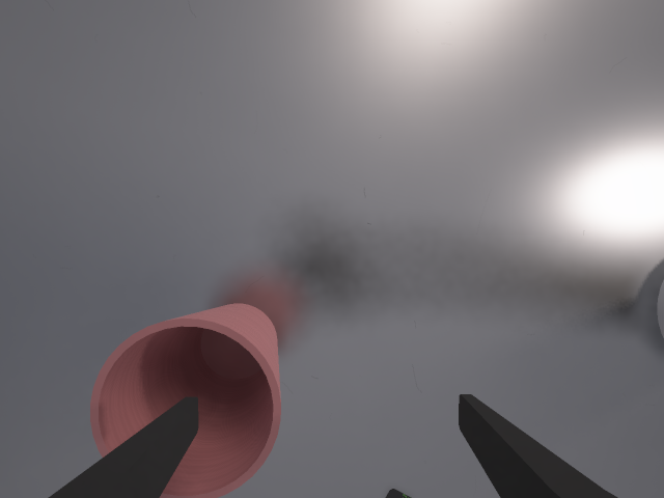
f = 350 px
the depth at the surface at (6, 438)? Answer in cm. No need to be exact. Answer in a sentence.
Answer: From the lens, the surface at (6, 438) is about 22 centimetres away.
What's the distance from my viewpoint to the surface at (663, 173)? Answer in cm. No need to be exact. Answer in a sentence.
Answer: From the viewpoint of this photo, the surface at (663, 173) is 23 centimetres away.
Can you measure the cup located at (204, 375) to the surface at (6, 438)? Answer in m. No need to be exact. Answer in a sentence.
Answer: The distance separating the cup located at (204, 375) and the surface at (6, 438) is roughly 0.13 metres.
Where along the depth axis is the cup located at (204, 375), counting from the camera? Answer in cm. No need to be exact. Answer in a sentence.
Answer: Along the camera's viewing axis, the cup located at (204, 375) is 21 centimetres out.
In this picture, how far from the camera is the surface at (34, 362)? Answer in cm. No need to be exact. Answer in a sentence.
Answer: From where the picture was taken, the surface at (34, 362) is about 22 centimetres away.
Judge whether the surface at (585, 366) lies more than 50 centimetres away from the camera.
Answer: no
